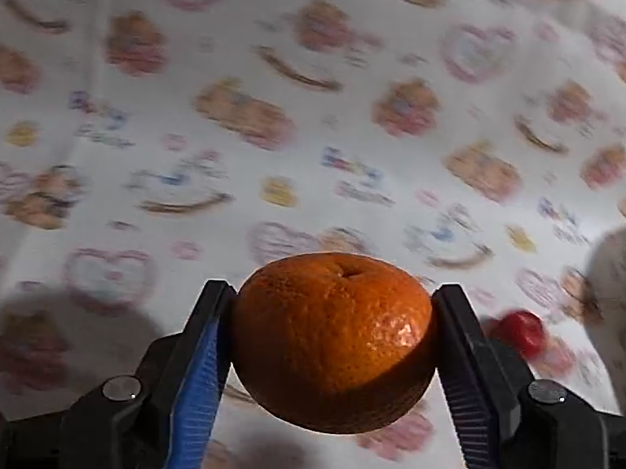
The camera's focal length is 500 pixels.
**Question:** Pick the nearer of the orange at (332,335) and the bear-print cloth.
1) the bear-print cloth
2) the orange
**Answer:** 2

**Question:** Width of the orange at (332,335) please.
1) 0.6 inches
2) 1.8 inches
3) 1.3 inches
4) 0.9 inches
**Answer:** 2

